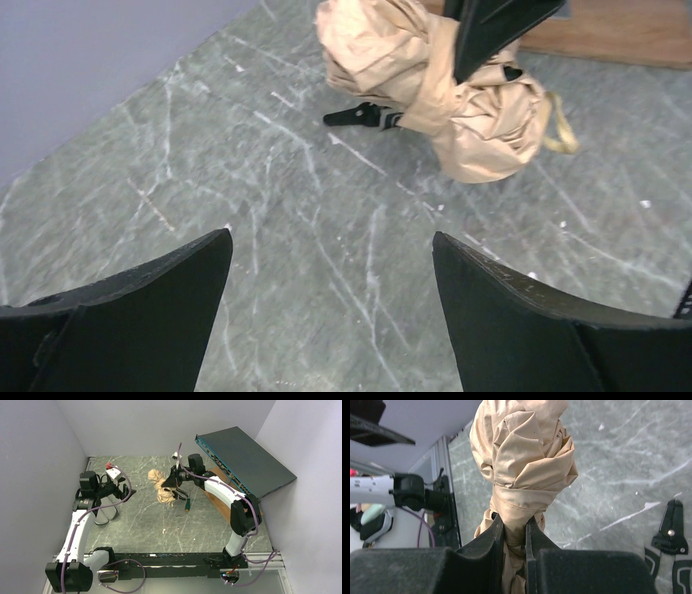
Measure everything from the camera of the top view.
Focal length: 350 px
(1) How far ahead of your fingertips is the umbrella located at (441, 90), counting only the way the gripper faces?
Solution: 119 mm
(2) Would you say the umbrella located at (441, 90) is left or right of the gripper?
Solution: Right
